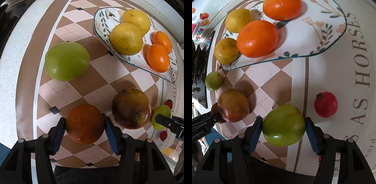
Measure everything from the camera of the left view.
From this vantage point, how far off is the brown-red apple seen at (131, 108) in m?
0.10
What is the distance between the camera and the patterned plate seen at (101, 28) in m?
0.13
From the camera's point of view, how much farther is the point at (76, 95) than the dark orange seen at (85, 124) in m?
0.05
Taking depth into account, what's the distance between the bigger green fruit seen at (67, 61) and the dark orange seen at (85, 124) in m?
0.07
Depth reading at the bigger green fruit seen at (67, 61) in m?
0.09
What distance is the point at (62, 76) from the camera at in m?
0.10
